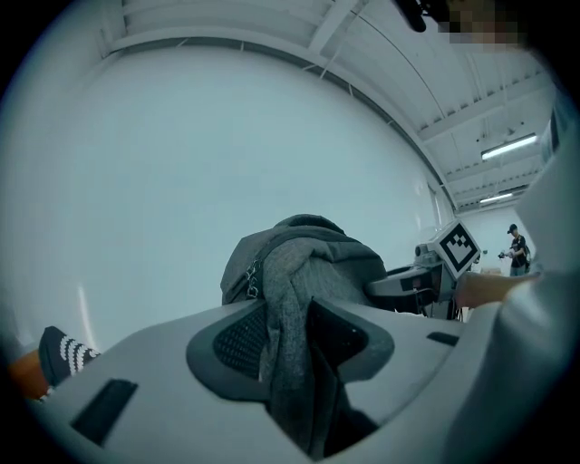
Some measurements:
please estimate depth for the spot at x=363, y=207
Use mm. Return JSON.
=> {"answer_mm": 750}
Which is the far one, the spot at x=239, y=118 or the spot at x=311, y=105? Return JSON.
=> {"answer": "spot at x=311, y=105"}
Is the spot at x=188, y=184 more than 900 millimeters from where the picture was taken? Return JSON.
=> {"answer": false}
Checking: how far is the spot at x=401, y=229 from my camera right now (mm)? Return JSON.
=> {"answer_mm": 930}
